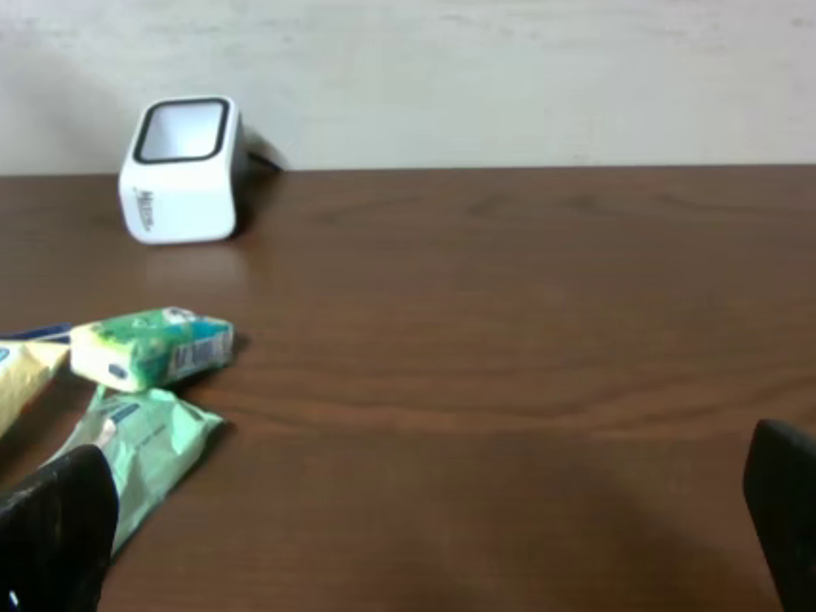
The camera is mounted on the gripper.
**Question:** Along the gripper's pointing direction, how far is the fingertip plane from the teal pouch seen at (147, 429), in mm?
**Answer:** 157 millimeters

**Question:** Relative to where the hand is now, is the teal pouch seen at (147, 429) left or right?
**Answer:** left

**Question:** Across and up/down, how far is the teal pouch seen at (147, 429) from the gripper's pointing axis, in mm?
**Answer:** 126 millimeters to the left; 118 millimeters down

